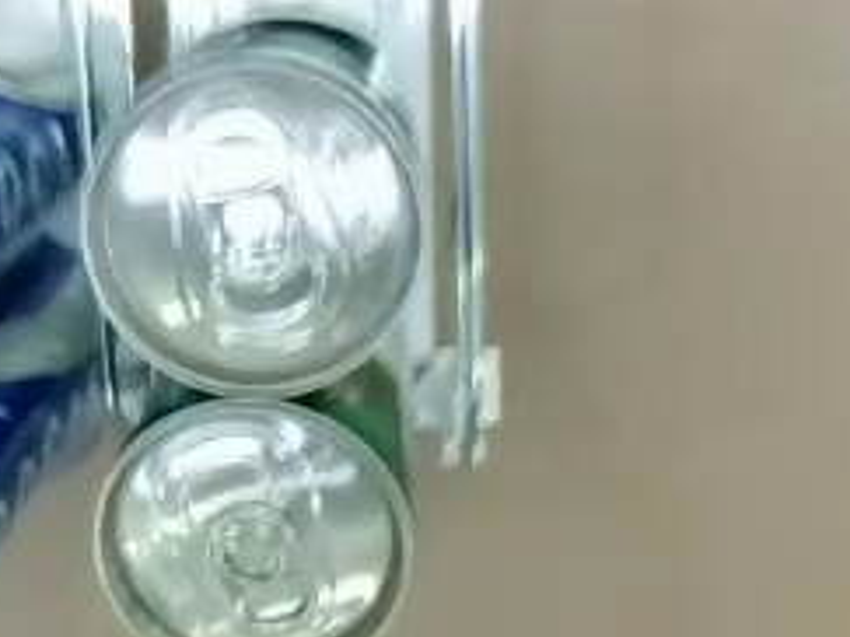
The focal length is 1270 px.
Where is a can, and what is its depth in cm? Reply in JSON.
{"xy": [253, 232], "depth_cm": 17.9}
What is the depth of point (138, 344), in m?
0.188
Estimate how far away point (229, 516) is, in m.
0.197
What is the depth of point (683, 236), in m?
0.316
